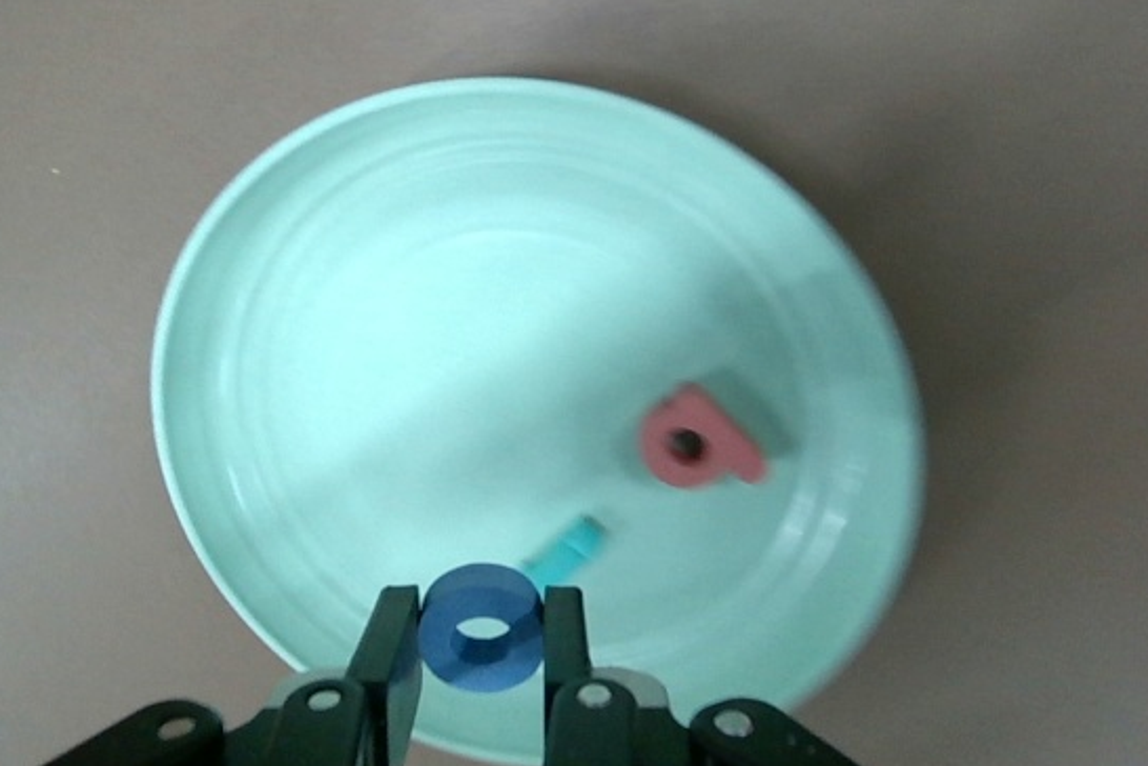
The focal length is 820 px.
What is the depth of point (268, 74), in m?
0.207
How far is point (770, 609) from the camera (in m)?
0.222
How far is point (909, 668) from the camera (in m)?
0.236
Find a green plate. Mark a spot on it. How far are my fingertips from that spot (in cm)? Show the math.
Where the fingertips would meet: at (478, 633), depth ≈ 16.4 cm
Green plate: at (432, 314), depth ≈ 21.6 cm
Ahead = object depth - fingertip depth = 21.6 - 16.4 = 5.2 cm
Right of the fingertips ≈ -1.6 cm
Down from the fingertips ≈ -6.5 cm
Distance = sqrt(ahead^2 + right^2 + down^2) = sqrt(5.2^2 + (-1.6)^2 + (-6.5)^2) = 8.5 cm
